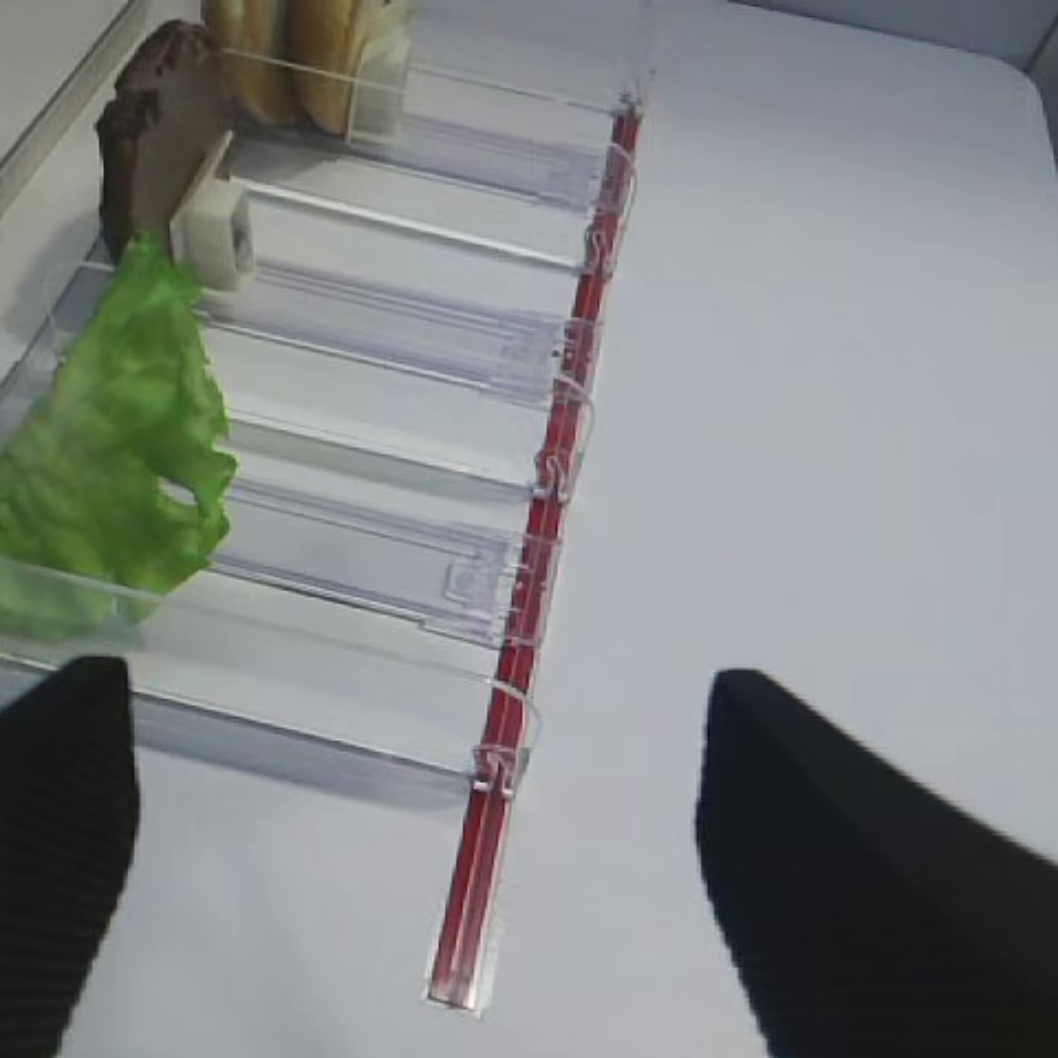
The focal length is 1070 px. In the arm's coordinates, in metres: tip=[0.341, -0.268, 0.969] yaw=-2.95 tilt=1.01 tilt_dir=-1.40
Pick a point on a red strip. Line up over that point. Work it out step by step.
Red strip: at (527, 664)
Where the gripper would land: (402, 1018)
Error right in the image: about 0.036 m
Error up in the image: about 0.097 m
Image right, in the arm's axes = (cos(yaw), sin(yaw)) = (cos(-2.95), sin(-2.95)) = (-0.982, -0.190)
Image up, in the arm's axes = (-sin(yaw), cos(yaw)) = (0.190, -0.982)
Move = error right * image right + error up * image up = 0.036 * (-0.982, -0.190) + 0.097 * (0.190, -0.982) = (-0.017, -0.102) m
New position = tip + move = (0.341, -0.268) + (-0.017, -0.102) = (0.324, -0.370) m
Distance to move = sqrt((-0.017)^2 + (-0.102)^2) = 0.103 m
Lined up already (within 0.02 m)? 0.103 >= 0.02, so no
